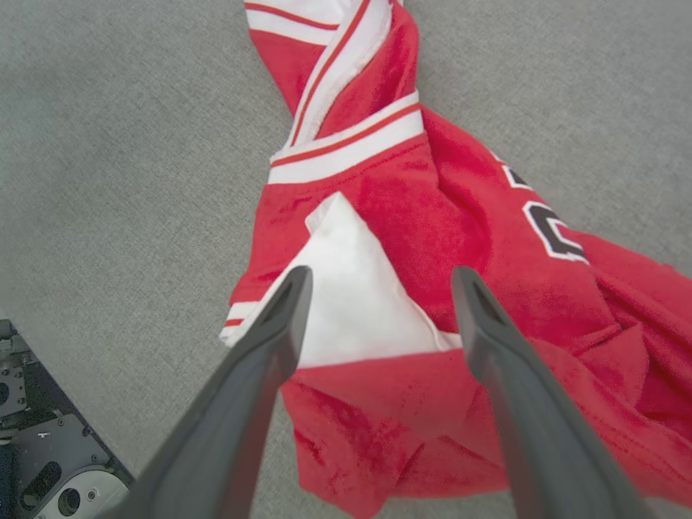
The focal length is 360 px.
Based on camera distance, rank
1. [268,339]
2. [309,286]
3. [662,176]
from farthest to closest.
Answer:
[662,176], [309,286], [268,339]

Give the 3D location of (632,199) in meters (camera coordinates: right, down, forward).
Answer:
(0.155, -0.033, 0.175)

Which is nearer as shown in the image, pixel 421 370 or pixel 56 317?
pixel 421 370

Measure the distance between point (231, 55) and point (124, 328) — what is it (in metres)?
0.175

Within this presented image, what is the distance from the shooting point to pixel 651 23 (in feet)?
0.695

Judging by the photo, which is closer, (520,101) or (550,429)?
(550,429)

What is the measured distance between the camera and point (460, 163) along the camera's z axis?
156 mm

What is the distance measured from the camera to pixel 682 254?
6.49 inches

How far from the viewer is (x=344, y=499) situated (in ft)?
0.493

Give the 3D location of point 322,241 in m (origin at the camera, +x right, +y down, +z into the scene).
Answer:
(-0.008, -0.007, 0.128)

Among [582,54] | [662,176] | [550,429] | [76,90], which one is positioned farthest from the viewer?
[76,90]

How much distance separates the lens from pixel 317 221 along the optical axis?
148 millimetres

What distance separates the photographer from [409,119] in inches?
6.21

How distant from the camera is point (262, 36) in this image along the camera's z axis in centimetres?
20.3

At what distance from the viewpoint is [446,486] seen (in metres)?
0.144

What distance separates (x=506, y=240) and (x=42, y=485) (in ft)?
1.783

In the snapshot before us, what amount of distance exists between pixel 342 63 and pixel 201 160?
98 millimetres

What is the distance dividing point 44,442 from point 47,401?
0.148 feet

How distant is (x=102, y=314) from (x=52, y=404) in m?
0.321

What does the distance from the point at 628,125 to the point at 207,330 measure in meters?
0.265

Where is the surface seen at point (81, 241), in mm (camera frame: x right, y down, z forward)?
(-156, -11, 218)

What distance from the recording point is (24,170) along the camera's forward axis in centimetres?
23.6

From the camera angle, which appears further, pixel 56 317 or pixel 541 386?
pixel 56 317
